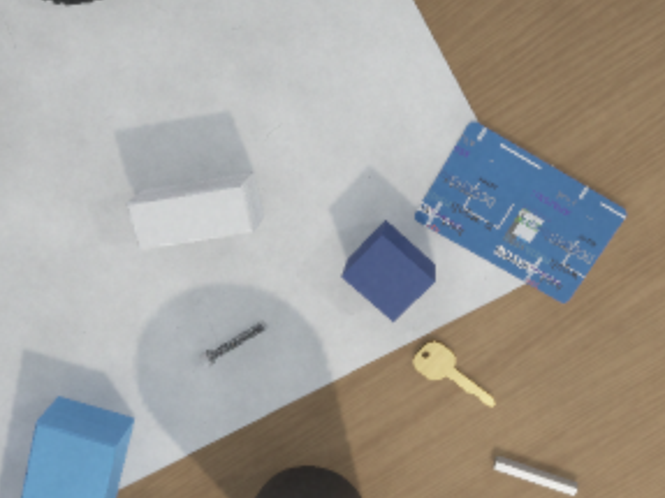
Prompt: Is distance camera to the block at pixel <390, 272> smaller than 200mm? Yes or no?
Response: no

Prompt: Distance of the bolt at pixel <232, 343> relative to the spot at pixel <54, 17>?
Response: It's about 168mm.

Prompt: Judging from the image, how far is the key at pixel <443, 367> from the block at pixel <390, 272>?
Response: That's roughly 68mm.

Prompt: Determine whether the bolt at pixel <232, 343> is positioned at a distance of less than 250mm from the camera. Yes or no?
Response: no

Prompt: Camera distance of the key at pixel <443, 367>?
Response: 440mm.

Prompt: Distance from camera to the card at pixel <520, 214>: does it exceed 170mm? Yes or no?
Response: yes

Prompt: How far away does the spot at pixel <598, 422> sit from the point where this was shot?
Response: Maybe 443mm.

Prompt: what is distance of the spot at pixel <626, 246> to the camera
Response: It's about 414mm away.

